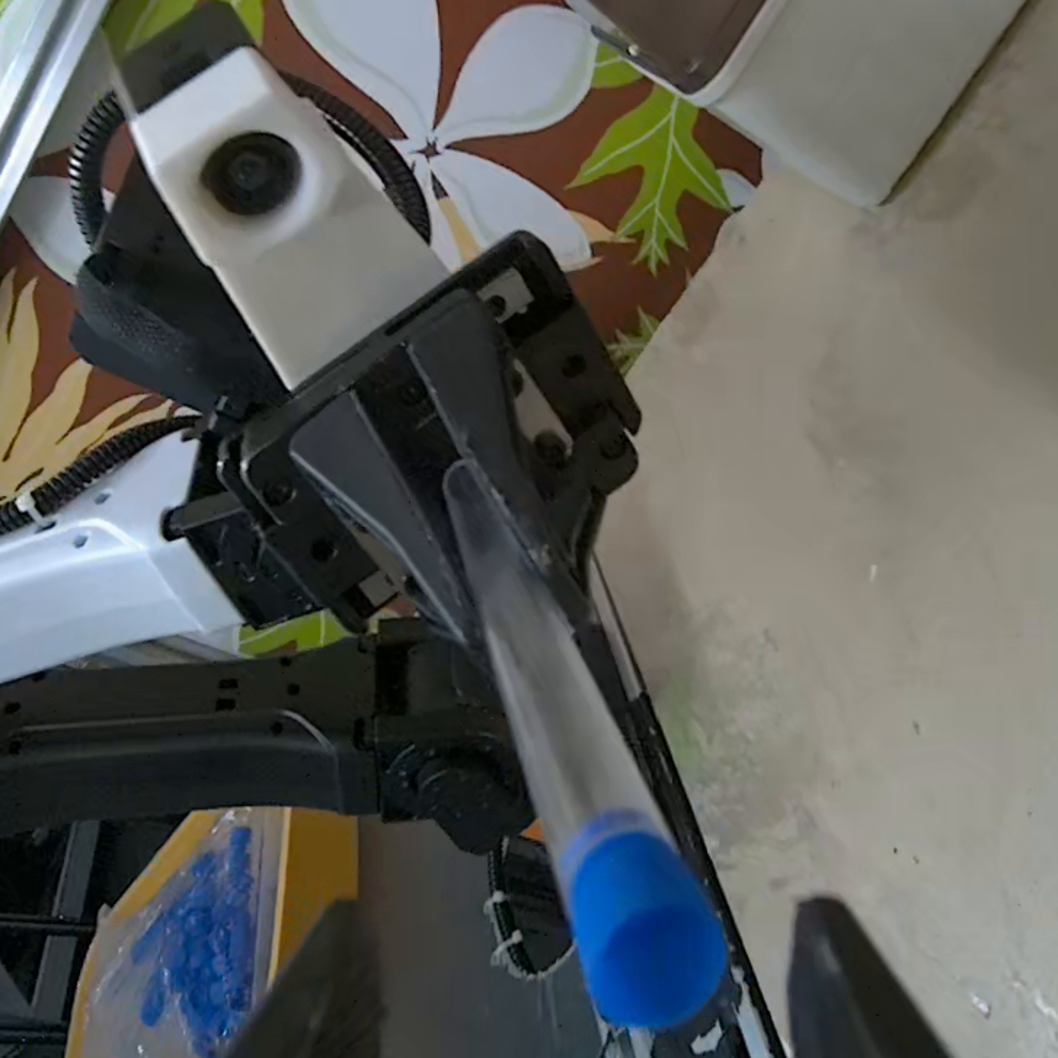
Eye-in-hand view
the blue stopper located at (635, 932) grip opening - 0.013 m
the blue stopper located at (635, 932) camera range - 0.088 m
